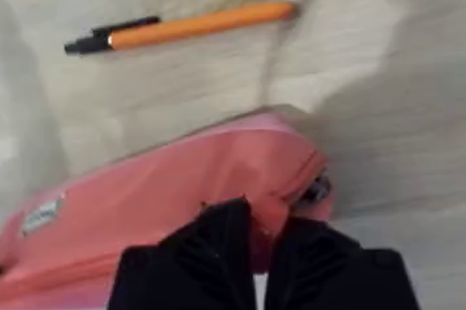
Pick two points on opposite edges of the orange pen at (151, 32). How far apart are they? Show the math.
Actual size ≈ 14.7 cm
Endpoints: (65, 47), (296, 8)
Size in the image = √((296 - 65)² + (47 - 8)²) = 234 px
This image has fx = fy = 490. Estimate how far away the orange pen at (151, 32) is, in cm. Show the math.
Depth = focal length · actual size / size in the image = 490 · 14.7 / 234 = 30.8 cm
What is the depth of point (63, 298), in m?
0.248
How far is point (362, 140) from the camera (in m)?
0.287
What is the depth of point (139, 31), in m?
0.292
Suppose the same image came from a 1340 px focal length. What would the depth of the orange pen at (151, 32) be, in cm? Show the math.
Depth = focal length · actual size / size in the image = 1340 · 14.7 / 234 = 84.2 cm
